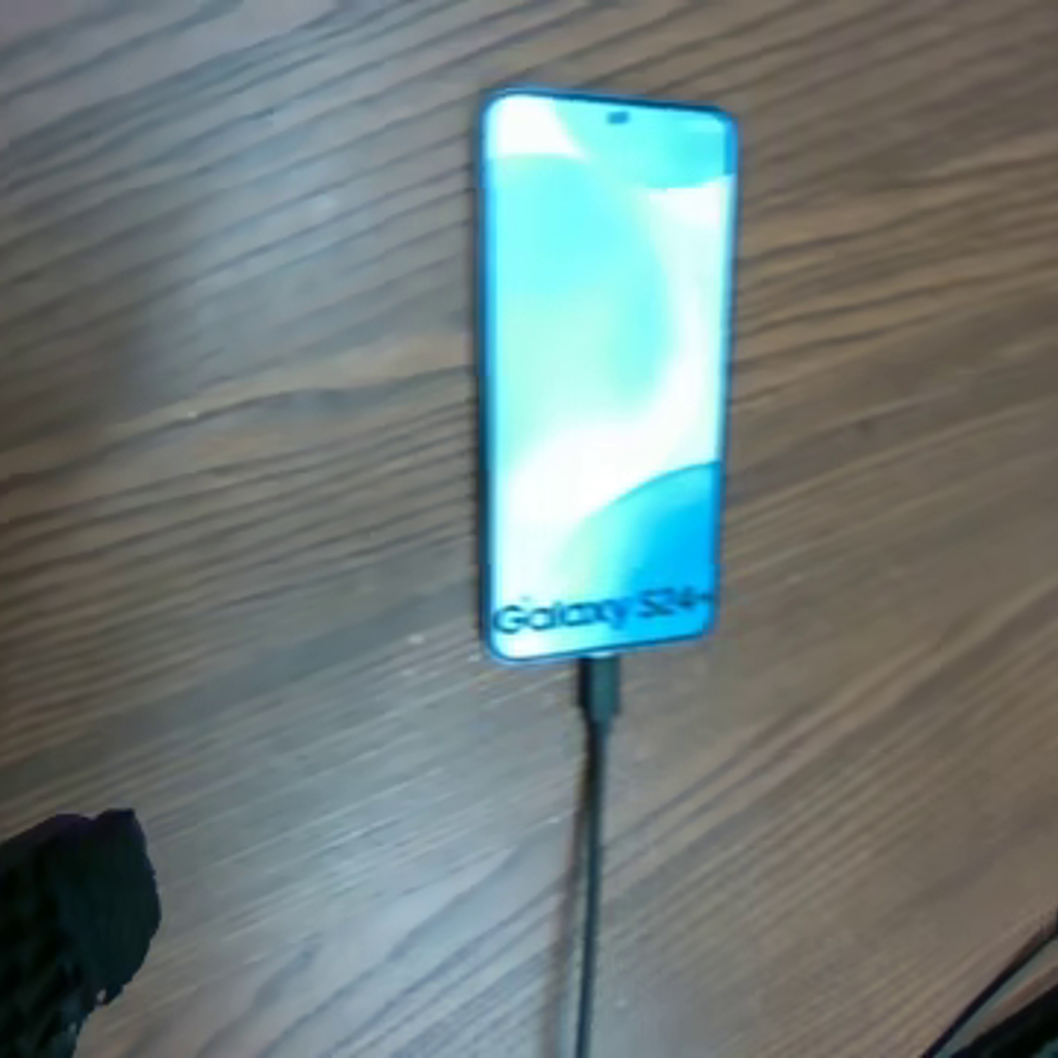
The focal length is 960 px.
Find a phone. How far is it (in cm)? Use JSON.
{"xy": [609, 371], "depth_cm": 27.2}
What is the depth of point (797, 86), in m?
0.283
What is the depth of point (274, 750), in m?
0.268
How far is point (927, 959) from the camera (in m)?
0.399
